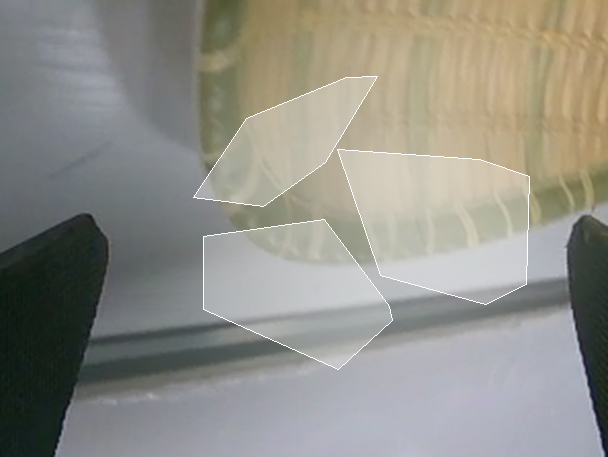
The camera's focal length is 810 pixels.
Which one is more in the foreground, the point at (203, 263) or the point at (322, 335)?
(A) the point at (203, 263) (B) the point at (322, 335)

(A)

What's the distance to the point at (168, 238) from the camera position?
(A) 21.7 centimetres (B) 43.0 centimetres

(A)

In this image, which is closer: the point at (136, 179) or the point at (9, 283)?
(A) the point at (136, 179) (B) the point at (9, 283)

(B)

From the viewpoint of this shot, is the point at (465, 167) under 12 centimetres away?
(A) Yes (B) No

(B)

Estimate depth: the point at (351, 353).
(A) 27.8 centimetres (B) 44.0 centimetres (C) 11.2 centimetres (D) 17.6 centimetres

(A)

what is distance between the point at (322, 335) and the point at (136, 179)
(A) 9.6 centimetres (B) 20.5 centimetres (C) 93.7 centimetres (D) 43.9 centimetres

(A)

